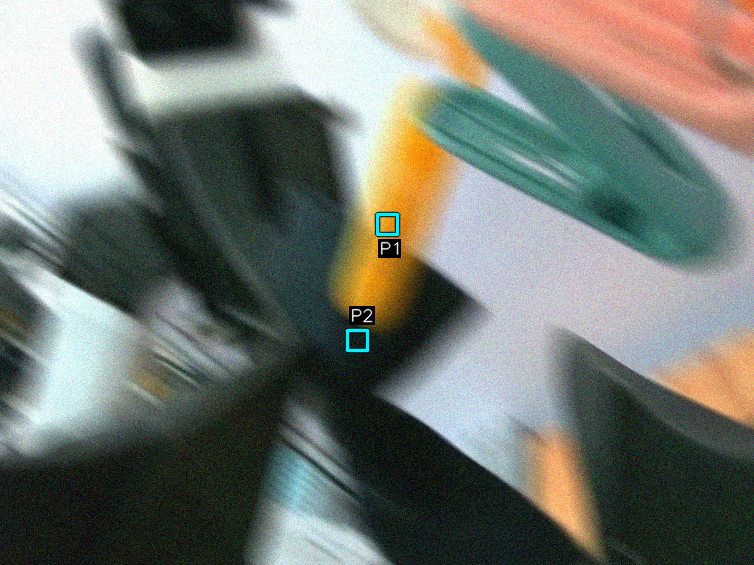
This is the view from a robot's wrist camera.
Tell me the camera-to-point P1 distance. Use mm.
About 114 mm.
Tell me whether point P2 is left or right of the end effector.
Left.
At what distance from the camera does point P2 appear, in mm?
About 131 mm.
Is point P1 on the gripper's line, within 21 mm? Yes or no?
No.
